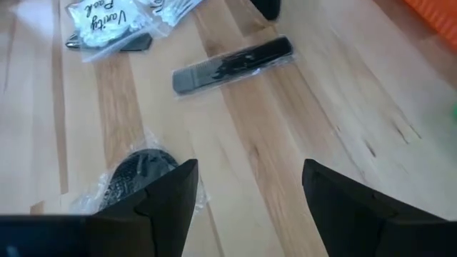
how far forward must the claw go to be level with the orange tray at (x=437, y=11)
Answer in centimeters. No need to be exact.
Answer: 12
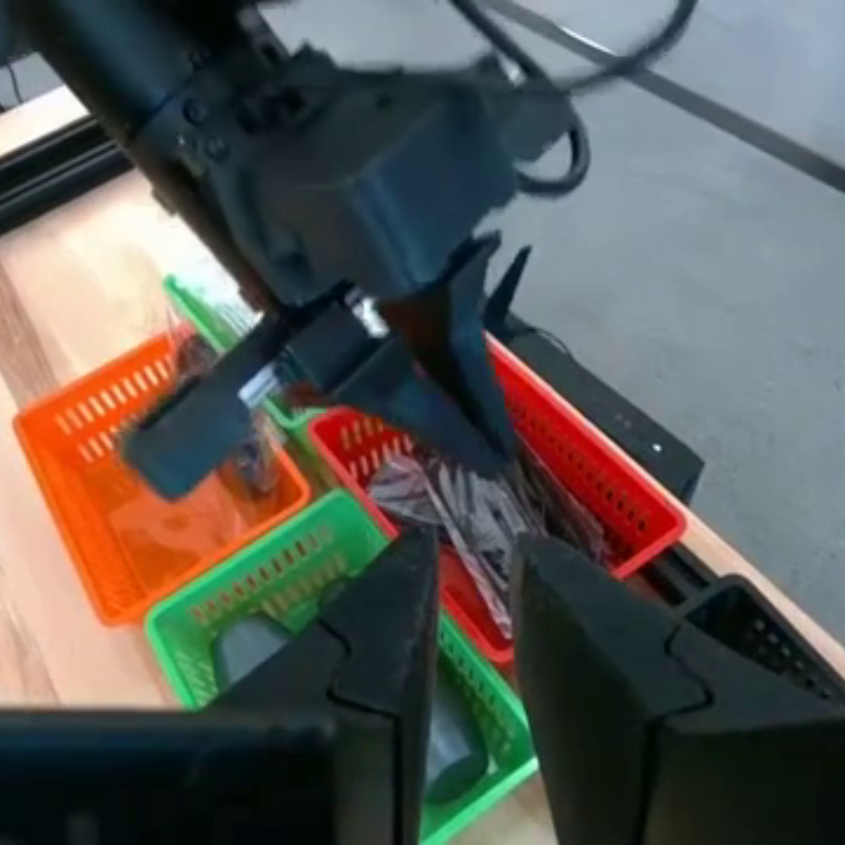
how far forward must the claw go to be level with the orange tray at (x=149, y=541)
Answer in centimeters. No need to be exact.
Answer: 28
